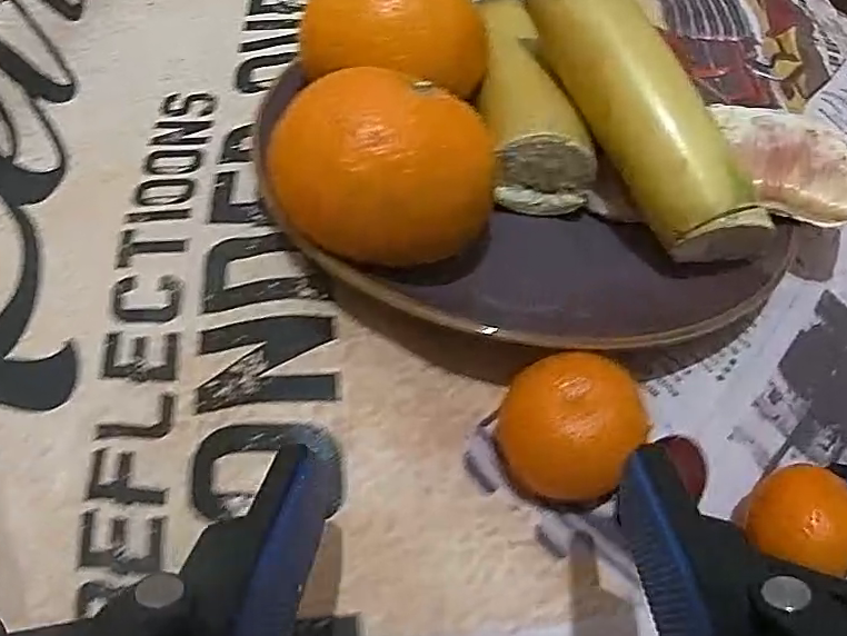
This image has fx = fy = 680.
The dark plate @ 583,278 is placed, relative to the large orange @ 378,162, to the right in this shot.
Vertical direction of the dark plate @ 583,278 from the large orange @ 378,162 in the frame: down
